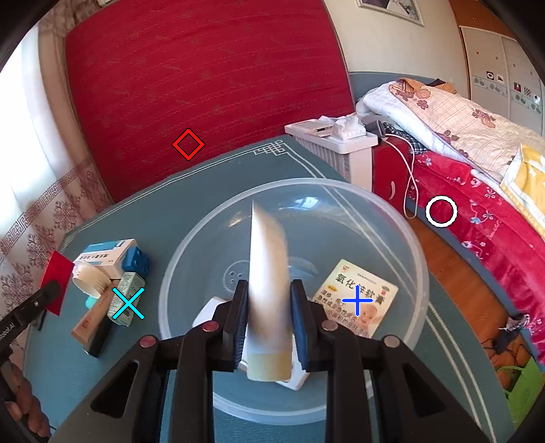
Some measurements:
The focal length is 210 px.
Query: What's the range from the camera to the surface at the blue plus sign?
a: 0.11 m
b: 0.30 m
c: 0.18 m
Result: a
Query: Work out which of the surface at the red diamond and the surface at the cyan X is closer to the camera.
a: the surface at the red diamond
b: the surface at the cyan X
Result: b
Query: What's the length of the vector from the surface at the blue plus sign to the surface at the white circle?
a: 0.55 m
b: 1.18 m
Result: b
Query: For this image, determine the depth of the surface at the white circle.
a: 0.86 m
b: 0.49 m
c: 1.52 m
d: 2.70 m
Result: a
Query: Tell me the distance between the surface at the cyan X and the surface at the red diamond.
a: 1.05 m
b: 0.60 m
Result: a
